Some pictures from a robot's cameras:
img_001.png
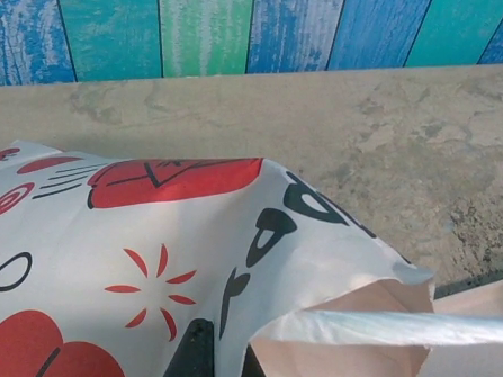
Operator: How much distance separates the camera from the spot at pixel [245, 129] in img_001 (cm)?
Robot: 43.0 centimetres
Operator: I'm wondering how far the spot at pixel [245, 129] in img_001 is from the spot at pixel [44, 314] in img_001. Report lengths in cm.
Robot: 31.9 centimetres
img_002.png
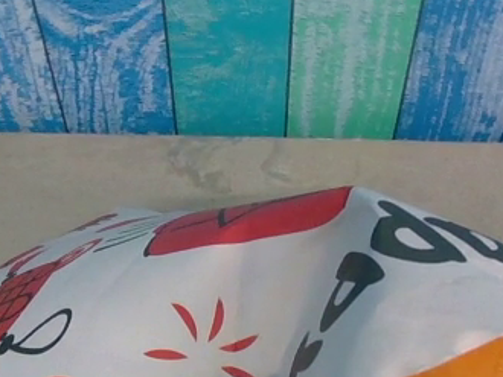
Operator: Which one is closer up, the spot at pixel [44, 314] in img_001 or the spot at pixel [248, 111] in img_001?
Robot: the spot at pixel [44, 314] in img_001
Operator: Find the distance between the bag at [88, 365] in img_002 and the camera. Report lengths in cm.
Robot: 13.0 centimetres
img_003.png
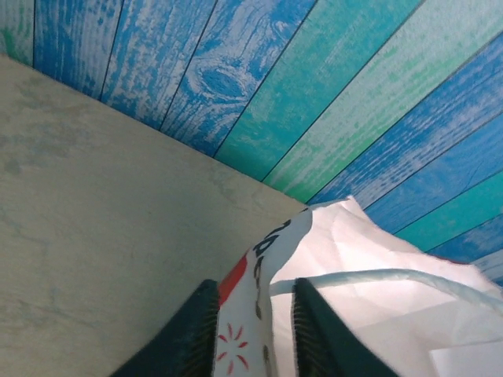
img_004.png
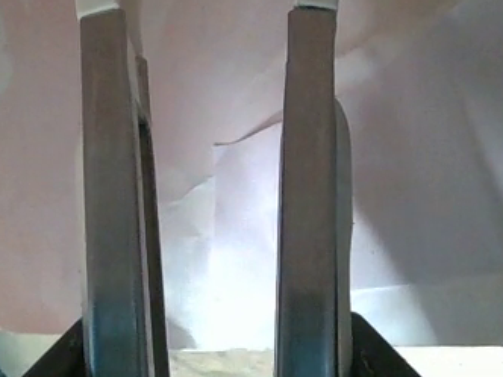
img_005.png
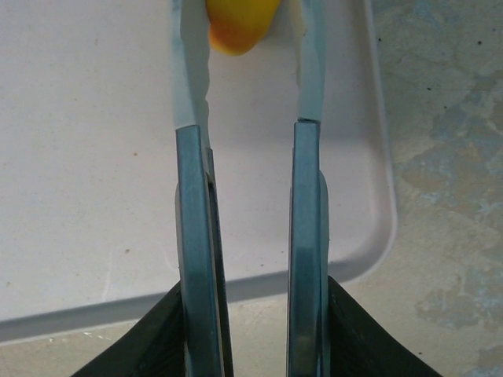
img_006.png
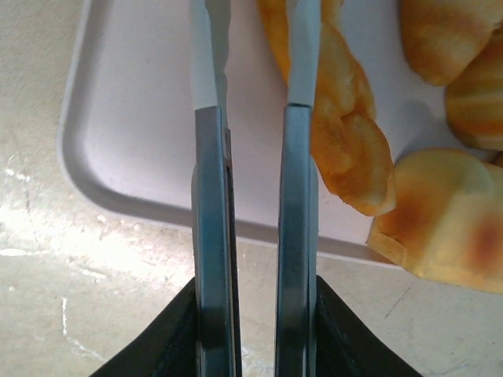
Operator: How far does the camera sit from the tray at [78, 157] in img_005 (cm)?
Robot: 16.7 centimetres
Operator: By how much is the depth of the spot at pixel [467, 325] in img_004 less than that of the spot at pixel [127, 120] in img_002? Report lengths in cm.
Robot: 34.6 centimetres
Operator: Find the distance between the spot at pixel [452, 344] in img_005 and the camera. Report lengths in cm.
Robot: 18.6 centimetres
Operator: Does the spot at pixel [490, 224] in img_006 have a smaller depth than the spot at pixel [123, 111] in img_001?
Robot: yes
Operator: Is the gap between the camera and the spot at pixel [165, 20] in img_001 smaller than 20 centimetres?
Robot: no
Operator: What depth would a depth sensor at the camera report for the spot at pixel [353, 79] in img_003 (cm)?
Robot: 39.3 centimetres
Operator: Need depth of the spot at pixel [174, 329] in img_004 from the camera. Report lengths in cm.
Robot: 24.1 centimetres
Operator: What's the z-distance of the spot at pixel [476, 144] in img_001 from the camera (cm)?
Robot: 44.9 centimetres
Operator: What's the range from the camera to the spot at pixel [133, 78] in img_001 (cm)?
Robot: 47.9 centimetres
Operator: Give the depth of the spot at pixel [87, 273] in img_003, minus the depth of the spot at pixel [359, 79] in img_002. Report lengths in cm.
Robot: -17.5 centimetres
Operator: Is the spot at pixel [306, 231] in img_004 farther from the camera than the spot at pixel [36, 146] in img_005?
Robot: no
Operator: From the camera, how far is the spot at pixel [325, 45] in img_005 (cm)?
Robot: 15.0 centimetres
